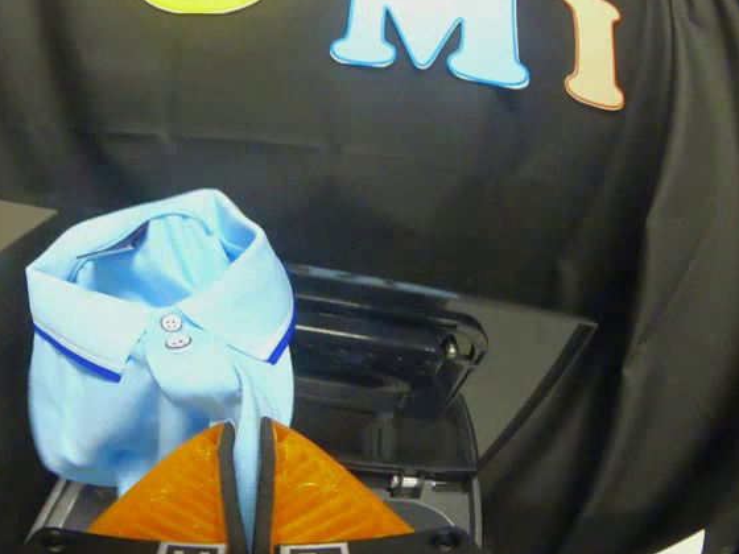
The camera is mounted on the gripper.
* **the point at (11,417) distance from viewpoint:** 0.228 meters
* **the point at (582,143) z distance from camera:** 0.739 meters
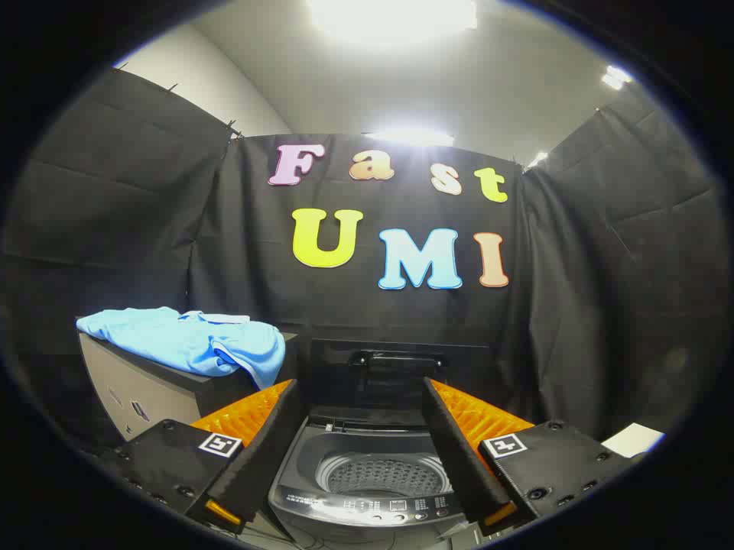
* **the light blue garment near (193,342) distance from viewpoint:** 0.253 meters
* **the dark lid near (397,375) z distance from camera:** 0.440 meters
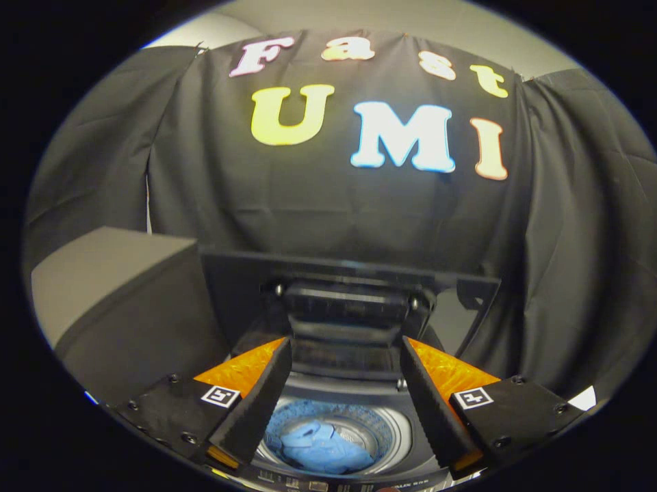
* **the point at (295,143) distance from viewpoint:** 0.726 meters
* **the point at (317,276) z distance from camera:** 0.232 meters
